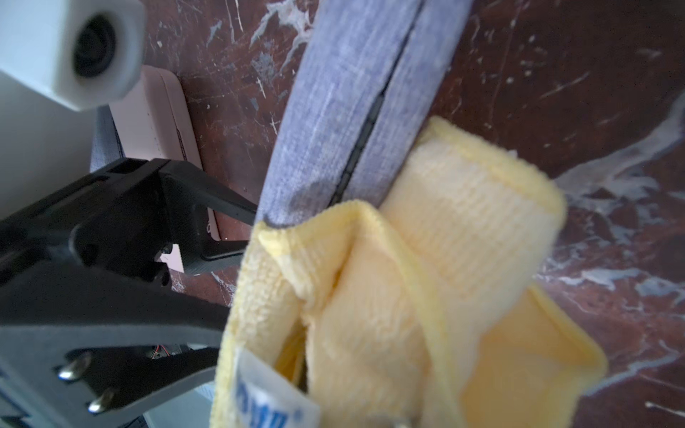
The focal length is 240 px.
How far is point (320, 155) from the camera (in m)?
0.061
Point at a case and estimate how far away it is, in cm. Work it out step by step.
Pixel: (334, 111)
Edge pixels: (292, 87), (420, 129)
Span in pixels = √((420 − 292)² + (129 − 87)²) = 135 px
Physical span ≈ 3.3 cm
Distance = focal length × physical span ÷ span in pixels = 240 × 3.3 ÷ 135 = 5.9 cm
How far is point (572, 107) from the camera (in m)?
0.092
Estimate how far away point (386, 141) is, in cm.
5.9
